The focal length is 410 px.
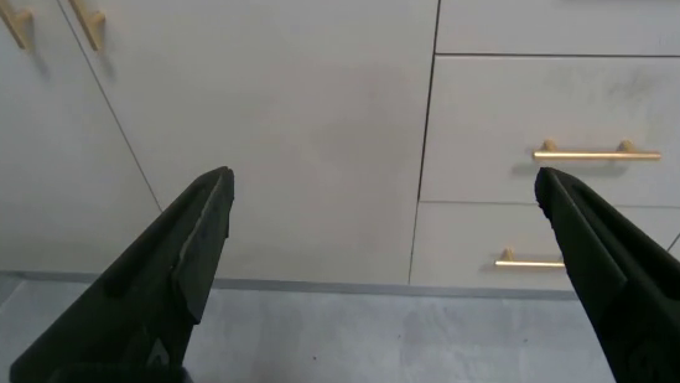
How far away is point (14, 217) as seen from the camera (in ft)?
2.39

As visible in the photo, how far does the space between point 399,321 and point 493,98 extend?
0.48 m

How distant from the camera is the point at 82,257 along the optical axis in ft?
2.69

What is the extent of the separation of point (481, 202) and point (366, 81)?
0.26 m

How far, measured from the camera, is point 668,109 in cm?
44.8

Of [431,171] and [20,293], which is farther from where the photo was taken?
[20,293]

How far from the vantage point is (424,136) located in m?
0.51

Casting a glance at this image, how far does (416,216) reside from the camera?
624mm

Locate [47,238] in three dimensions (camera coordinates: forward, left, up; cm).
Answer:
(77.4, 54.0, -8.7)

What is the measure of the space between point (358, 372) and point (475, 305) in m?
0.26

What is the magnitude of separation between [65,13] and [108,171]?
24.9 centimetres

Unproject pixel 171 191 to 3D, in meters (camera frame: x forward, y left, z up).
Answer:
(0.628, 0.255, 0.000)

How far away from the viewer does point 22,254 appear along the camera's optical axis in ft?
2.66

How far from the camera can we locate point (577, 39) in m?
0.40

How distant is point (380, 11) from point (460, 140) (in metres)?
0.19

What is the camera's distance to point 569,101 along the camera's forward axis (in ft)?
1.48

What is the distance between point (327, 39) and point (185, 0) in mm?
144

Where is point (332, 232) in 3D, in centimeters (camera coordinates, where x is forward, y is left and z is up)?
(67.2, 1.1, -6.7)

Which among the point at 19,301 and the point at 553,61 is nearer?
the point at 553,61

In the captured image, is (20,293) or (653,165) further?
(20,293)

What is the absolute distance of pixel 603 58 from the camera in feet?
1.35
